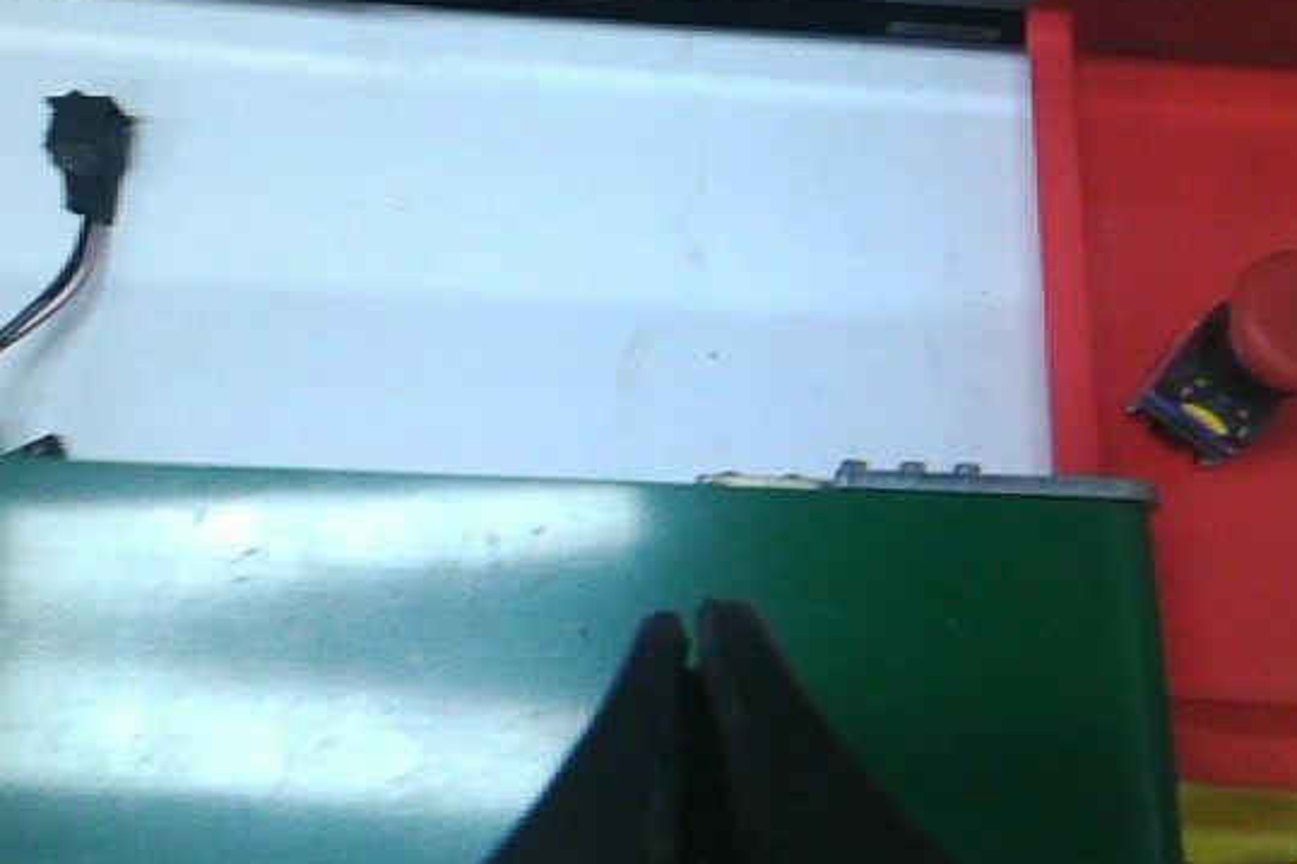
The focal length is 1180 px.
Tip to tip, the small black connector @ (x=92, y=131) measures about 3.5 cm.
The camera is separated from the red tray by 38.6 cm.
